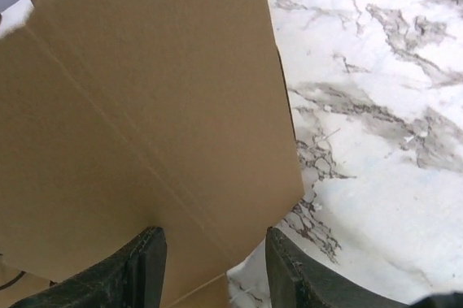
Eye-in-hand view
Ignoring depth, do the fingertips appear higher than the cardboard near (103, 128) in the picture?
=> no
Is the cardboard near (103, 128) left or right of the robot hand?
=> left
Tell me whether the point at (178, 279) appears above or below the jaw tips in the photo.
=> below
